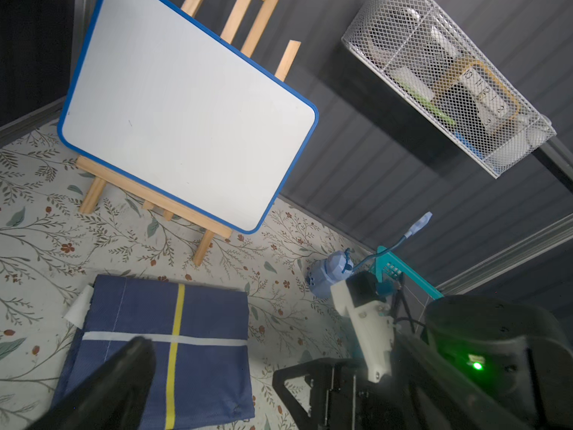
How far apart are the jaw tips and the wooden easel at (x=106, y=176)? A rough figure will do. Reply in plain English.
Answer:
Distance from the fingertips to the wooden easel at (x=106, y=176): 34 cm.
